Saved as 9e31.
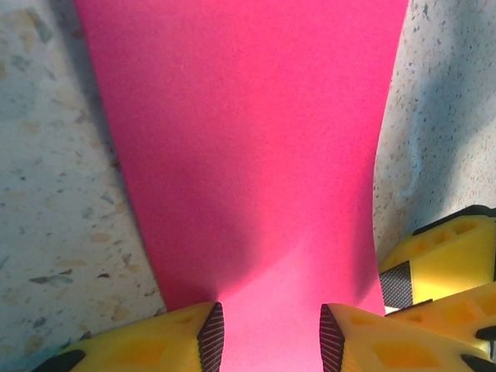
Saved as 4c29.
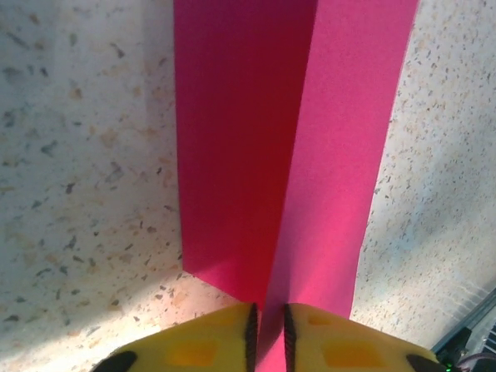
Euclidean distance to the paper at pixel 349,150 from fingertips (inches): 2.1
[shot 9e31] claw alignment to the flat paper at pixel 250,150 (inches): 0.2 to the left and 1.8 up
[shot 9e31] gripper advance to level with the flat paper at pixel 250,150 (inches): 0.5
